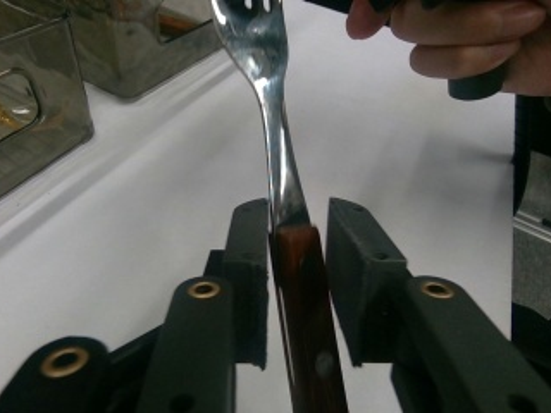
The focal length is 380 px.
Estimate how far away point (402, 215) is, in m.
0.233
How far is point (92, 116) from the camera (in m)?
0.253
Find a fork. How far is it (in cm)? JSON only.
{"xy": [248, 26], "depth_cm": 11.8}
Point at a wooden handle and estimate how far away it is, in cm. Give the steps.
Location: (300, 276)
Edge pixels: (282, 325), (331, 317)
Apparent size = sqrt((331 - 282)^2 + (325 - 317)^2) = 50 px
Real size ≈ 1.1 cm
Distance = focal length * real size / apparent size = 380 * 1.1 / 50 = 8.4 cm
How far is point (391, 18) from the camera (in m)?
0.166
